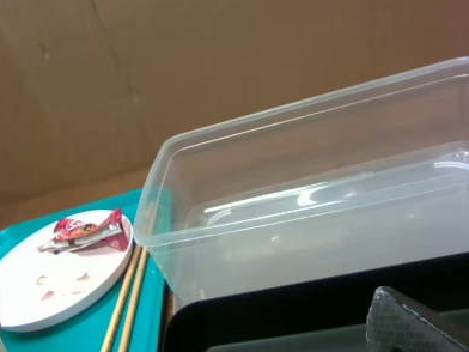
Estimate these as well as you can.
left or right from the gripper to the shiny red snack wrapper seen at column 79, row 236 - left
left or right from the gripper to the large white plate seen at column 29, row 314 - left
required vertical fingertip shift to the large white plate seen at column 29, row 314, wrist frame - 9.4 inches down
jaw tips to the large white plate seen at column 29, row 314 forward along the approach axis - 9.0 inches
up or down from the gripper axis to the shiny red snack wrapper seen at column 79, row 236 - down
